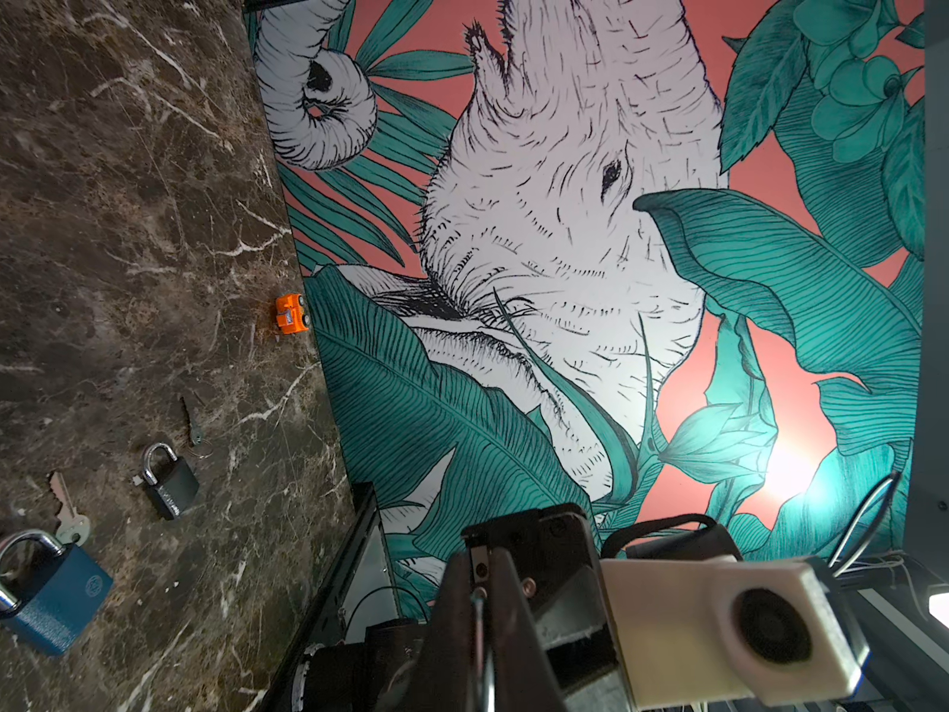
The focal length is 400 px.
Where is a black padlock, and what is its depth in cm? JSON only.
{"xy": [170, 490], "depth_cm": 28.4}
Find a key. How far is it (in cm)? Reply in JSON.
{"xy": [71, 523], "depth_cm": 22.9}
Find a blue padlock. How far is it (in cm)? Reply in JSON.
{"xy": [51, 609], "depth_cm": 20.2}
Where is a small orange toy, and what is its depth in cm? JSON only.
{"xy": [293, 320], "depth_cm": 47.7}
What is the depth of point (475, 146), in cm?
61.1
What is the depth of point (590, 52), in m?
0.588
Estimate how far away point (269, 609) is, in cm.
39.0
